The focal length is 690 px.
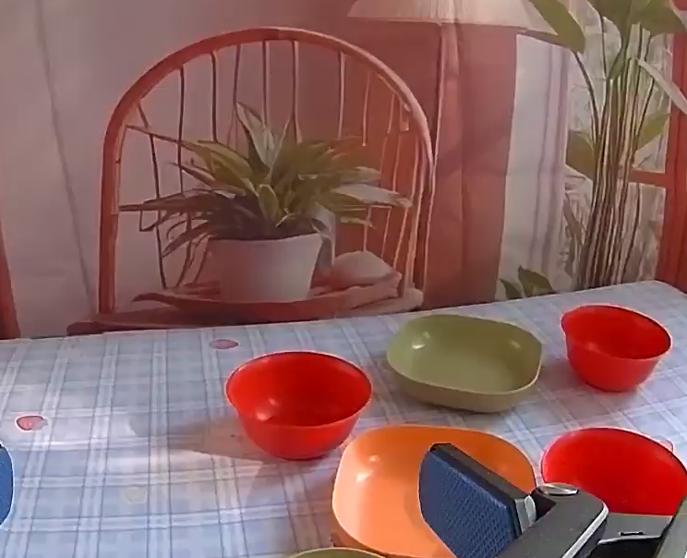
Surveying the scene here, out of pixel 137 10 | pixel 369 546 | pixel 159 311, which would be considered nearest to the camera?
pixel 369 546

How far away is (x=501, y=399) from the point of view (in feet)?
1.845

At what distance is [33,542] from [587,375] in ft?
1.585

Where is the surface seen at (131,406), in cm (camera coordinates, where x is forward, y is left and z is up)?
(57.5, 18.1, -11.1)

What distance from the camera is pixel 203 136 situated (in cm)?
73.1

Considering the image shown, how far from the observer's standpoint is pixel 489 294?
925mm

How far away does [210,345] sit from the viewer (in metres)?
0.684

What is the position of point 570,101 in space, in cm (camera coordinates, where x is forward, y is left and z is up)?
(83.5, -29.5, 22.2)

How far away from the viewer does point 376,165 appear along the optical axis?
31.58 inches

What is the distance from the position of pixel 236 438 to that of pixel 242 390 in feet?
0.131

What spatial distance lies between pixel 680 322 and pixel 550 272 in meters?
0.227

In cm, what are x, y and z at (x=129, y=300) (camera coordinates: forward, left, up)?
(78.7, 24.9, -2.5)

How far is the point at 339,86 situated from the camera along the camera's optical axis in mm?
750

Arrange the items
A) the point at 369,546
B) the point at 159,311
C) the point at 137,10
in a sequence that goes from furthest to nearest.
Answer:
the point at 159,311
the point at 137,10
the point at 369,546

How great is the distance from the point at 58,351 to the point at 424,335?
367 millimetres

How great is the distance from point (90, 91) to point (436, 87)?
0.386 meters

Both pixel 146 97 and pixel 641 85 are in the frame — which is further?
pixel 641 85

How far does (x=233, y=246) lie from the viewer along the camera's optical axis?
2.593 ft

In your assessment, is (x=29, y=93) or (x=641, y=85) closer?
(x=29, y=93)

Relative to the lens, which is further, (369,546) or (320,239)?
(320,239)

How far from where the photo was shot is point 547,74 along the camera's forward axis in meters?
0.812

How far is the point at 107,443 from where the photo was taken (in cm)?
52.4

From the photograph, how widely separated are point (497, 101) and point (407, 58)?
0.423ft
